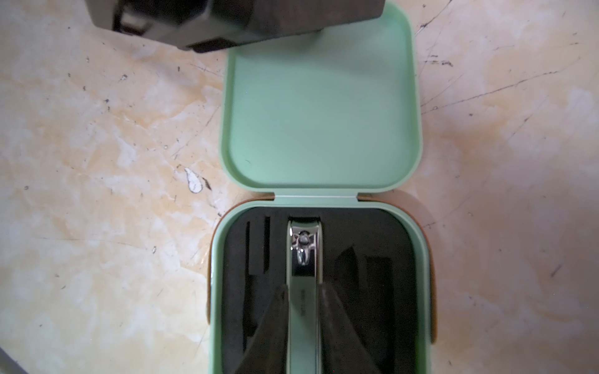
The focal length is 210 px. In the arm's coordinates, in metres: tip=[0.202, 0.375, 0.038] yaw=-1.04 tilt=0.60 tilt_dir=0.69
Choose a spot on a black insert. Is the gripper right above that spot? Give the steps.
Black insert: at (356, 233)
Where the gripper would land: (304, 291)
Offset right in the picture ≈ 0.028 m
Offset up in the picture ≈ 0.029 m
Picture right, in the arm's axes = (cos(yaw), sin(yaw)) = (cos(-1.04), sin(-1.04)) = (0.506, -0.862)
Picture up, in the arm's axes = (-sin(yaw), cos(yaw)) = (0.862, 0.506)
Move = offset right * picture right + offset up * picture up = 0.028 * (0.506, -0.862) + 0.029 * (0.862, 0.506) = (0.039, -0.009) m
Goal = tip + move = (0.202, 0.375) + (0.039, -0.009) = (0.241, 0.366) m
Length of the move = sqrt(0.039^2 + (-0.009)^2) = 0.040 m
Lined up (within 0.02 m)? 0.040 >= 0.02, so no
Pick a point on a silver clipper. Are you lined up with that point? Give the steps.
Silver clipper: at (304, 259)
Where the gripper would land: (304, 291)
Offset right in the picture ≈ 0.001 m
Offset up in the picture ≈ 0.016 m
Picture right, in the arm's axes = (cos(yaw), sin(yaw)) = (cos(-1.04), sin(-1.04)) = (0.506, -0.862)
Picture up, in the arm's axes = (-sin(yaw), cos(yaw)) = (0.862, 0.506)
Move = offset right * picture right + offset up * picture up = 0.001 * (0.506, -0.862) + 0.016 * (0.862, 0.506) = (0.014, 0.007) m
Goal = tip + move = (0.202, 0.375) + (0.014, 0.007) = (0.216, 0.382) m
Length of the move = sqrt(0.014^2 + 0.007^2) = 0.016 m
Lined up (within 0.02 m)? 0.016 < 0.02, so yes
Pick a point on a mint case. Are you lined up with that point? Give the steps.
Mint case: at (421, 275)
Where the gripper would land: (304, 291)
Offset right in the picture ≈ 0.061 m
Offset up in the picture ≈ 0.008 m
Picture right, in the arm's axes = (cos(yaw), sin(yaw)) = (cos(-1.04), sin(-1.04)) = (0.506, -0.862)
Picture up, in the arm's axes = (-sin(yaw), cos(yaw)) = (0.862, 0.506)
Move = offset right * picture right + offset up * picture up = 0.061 * (0.506, -0.862) + 0.008 * (0.862, 0.506) = (0.038, -0.049) m
Goal = tip + move = (0.202, 0.375) + (0.038, -0.049) = (0.240, 0.326) m
Length of the move = sqrt(0.038^2 + (-0.049)^2) = 0.062 m
Lined up (within 0.02 m)? 0.062 >= 0.02, so no
